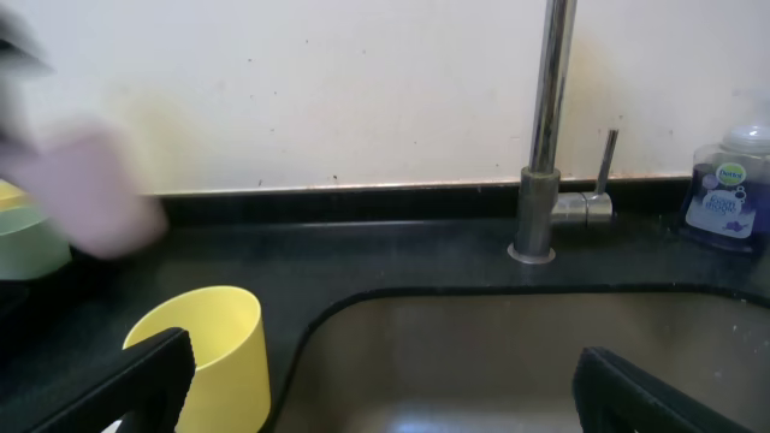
From the camera's view, is my hand to the left of the yellow cup at (x=218, y=312)? Return a boolean. False
To reach the yellow cup at (x=218, y=312), does the faucet at (x=546, y=206) need to go left or right, judging by the image? Left
Looking from the yellow cup at (x=218, y=312) in the image, is the faucet at (x=546, y=206) up or down? Up
